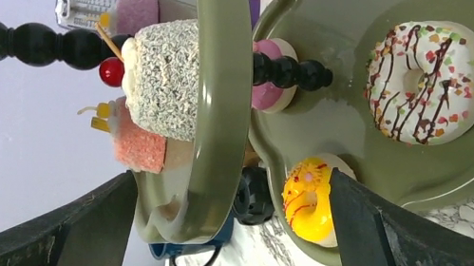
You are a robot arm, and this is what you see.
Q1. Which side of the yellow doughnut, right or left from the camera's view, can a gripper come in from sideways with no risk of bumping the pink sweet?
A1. Right.

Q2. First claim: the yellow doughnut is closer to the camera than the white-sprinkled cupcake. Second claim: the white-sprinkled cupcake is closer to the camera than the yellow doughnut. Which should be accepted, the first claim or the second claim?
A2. The second claim.

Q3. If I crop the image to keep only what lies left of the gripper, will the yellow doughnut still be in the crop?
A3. No.

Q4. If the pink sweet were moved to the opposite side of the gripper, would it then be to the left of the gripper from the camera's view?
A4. No.

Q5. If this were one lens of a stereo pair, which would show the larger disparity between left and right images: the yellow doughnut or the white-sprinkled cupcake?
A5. The white-sprinkled cupcake.

